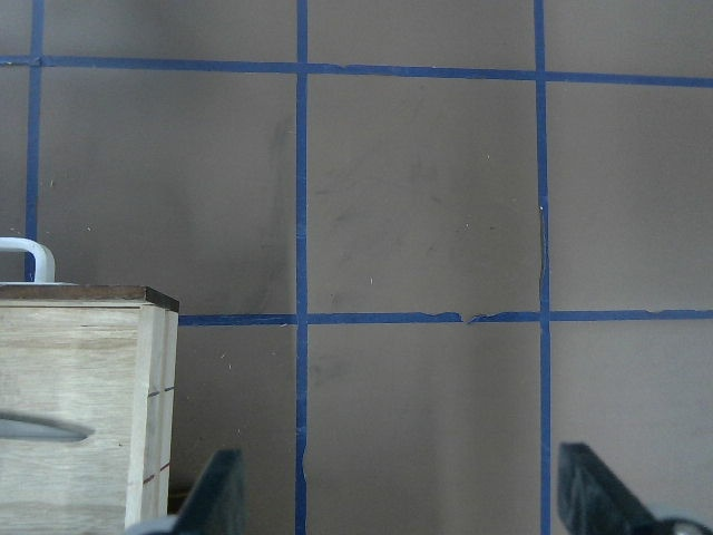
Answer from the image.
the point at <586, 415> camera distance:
0.510 m
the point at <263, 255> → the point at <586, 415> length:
0.352 m
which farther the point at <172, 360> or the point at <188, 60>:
The point at <188, 60>
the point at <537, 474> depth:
0.504 m
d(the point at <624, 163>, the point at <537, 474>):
0.321 m
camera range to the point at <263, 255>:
0.484 m
